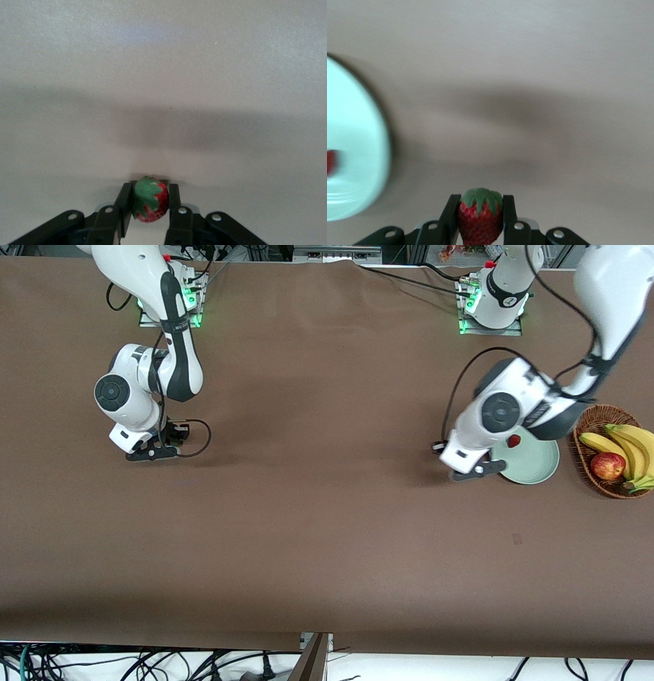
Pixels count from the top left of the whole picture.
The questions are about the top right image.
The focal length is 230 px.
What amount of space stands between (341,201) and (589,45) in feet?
1.035

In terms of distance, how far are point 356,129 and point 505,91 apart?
0.549 feet

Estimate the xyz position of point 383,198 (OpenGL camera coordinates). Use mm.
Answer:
(-130, -93, -281)

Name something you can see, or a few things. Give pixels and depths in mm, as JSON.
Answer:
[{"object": "strawberry", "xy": [480, 221], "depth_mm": 130}]

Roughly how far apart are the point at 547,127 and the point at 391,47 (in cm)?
17.4

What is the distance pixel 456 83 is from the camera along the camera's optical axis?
9.02 inches

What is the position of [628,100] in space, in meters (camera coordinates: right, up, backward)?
(0.131, 0.021, -0.214)

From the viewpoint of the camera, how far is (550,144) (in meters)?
0.235

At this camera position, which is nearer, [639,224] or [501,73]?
[501,73]

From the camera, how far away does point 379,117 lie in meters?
0.228

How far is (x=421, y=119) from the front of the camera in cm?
24.5

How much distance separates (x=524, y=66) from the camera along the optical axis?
0.217m

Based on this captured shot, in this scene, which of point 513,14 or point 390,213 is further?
point 390,213

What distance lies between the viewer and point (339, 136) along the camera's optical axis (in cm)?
25.8

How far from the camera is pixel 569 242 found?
10.2cm

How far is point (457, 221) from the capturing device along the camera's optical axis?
5.59 inches

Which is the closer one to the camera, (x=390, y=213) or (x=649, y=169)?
(x=649, y=169)

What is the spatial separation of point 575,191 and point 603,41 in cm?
15.5
